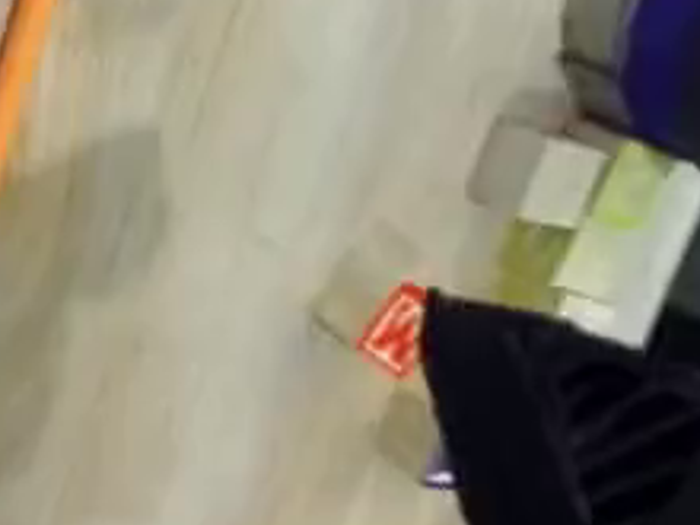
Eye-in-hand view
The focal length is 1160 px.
How far is point (357,23) located from the purple tape roll at (679,30) (cm)? Roughly is fine. -> 10
Please compute the straight-line distance between point (322,27) and point (602,116). Measure in cm. Roughly is fine. -> 12
Range to point (77,402) (cm)? Roughly is fine. -> 38
What's the distance to the purple tape roll at (679,30) from the camera position (cm)? Roughly is fine. -> 40
